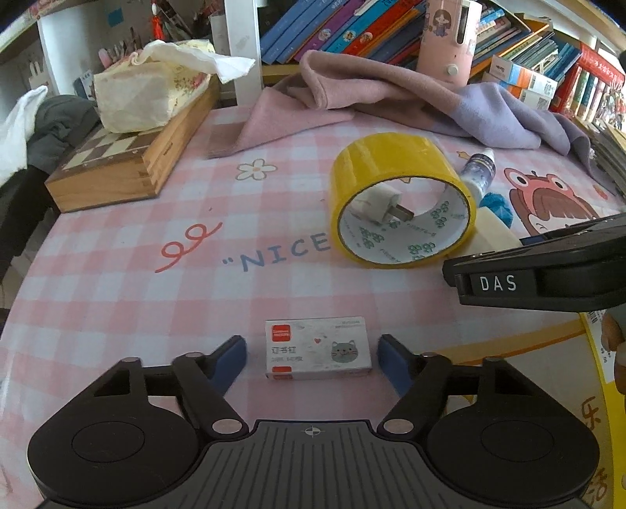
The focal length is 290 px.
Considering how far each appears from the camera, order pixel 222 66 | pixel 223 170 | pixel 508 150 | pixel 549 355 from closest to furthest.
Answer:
1. pixel 549 355
2. pixel 222 66
3. pixel 223 170
4. pixel 508 150

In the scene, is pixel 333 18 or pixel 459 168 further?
pixel 333 18

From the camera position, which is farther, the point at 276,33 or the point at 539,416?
the point at 276,33

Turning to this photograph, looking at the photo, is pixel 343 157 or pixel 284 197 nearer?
pixel 343 157

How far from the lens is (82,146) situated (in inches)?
9.60

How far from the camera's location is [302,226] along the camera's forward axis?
0.22 meters

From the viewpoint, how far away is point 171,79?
202 mm

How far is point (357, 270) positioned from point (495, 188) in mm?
200

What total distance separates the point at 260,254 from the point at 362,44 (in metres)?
0.41

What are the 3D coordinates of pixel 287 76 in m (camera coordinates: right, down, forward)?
(-0.040, -0.285, 0.361)

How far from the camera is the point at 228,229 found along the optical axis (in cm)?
21.9

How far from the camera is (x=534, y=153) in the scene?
334 mm

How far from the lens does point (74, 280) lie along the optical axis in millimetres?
188

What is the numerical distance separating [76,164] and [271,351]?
28.6cm

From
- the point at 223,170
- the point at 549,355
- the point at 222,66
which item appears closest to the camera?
the point at 549,355

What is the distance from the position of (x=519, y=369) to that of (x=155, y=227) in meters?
0.30

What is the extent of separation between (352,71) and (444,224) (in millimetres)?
240

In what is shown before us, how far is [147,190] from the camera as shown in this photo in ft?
0.78

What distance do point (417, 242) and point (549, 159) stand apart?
373 millimetres

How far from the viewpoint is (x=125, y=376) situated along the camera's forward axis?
0.255 ft

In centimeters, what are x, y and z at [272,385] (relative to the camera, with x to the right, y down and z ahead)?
(-2.3, 6.3, 15.0)

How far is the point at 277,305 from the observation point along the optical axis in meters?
0.18

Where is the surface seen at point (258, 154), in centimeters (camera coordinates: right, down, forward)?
(-5.9, -12.0, 28.4)
